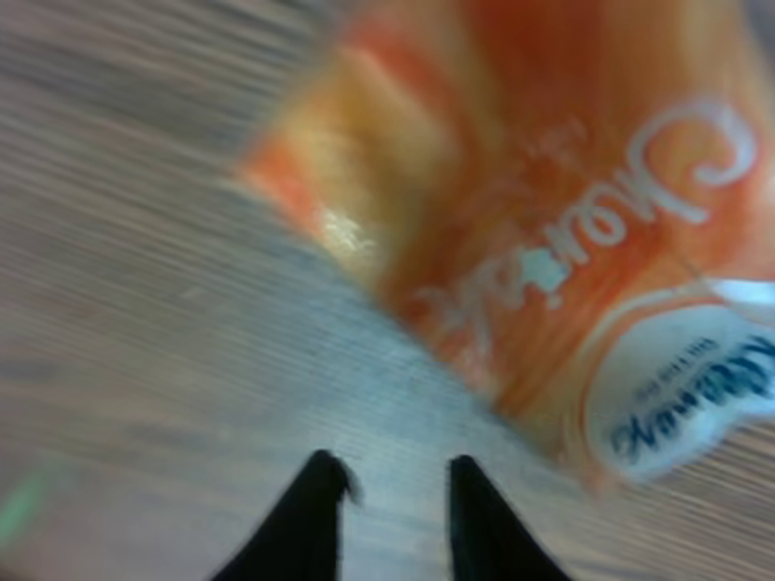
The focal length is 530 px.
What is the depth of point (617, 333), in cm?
9.7
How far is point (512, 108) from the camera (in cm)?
7.7
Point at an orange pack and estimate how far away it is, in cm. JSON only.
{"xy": [540, 160], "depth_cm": 8.1}
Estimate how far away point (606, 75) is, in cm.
7.2
